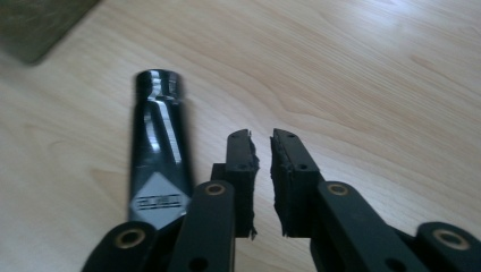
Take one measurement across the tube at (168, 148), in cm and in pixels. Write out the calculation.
True span ≈ 3.7 cm
Edges: (132, 147), (189, 150)
Span in pixels = √((189 - 132)² + (150 - 147)²) = 57 px
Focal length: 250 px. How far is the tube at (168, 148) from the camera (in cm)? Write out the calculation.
Depth = focal length · true span / span in pixels = 250 · 3.7 / 57 = 16.2 cm
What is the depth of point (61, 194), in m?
0.180
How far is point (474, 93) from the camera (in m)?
0.212
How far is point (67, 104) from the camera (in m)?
0.203
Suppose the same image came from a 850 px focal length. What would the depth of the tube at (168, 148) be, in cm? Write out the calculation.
Depth = focal length · true span / span in pixels = 850 · 3.7 / 57 = 55.2 cm
